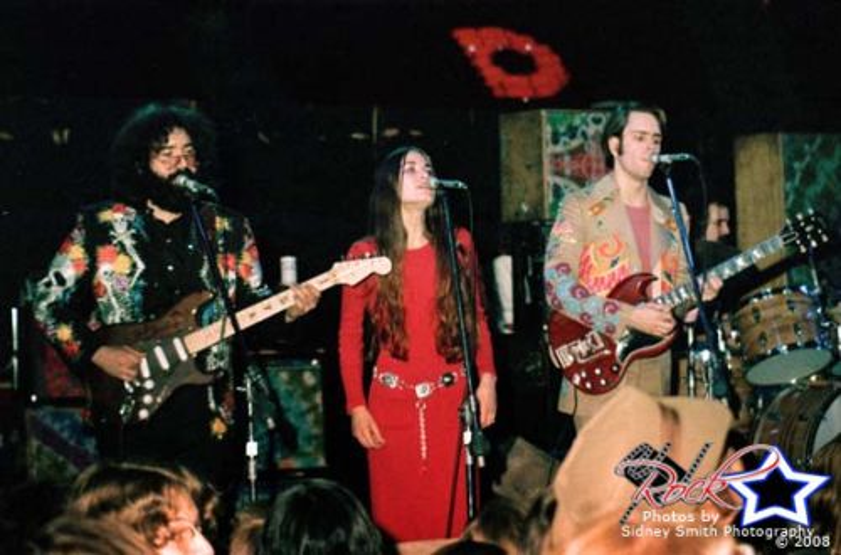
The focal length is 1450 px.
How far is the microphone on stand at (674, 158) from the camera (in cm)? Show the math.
Edge pixels: (653, 159), (695, 157)
True span ~ 18.1 cm
Apparent span = sqrt((695 - 653)**2 + (159 - 157)**2) = 42 px
Distance = focal length * true span / apparent span = 1450 * 18.1 / 42 = 624.9 cm
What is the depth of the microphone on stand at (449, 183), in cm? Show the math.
Edge pixels: (430, 183), (467, 185)
True span ~ 15.7 cm
Apparent span = sqrt((467 - 430)**2 + (185 - 183)**2) = 37 px
Distance = focal length * true span / apparent span = 1450 * 15.7 / 37 = 615.3 cm
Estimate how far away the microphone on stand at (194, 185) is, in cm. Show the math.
Edge pixels: (173, 175), (216, 201)
True span ~ 19.7 cm
Apparent span = sqrt((216 - 173)**2 + (201 - 175)**2) = 50 px
Distance = focal length * true span / apparent span = 1450 * 19.7 / 50 = 571.3 cm
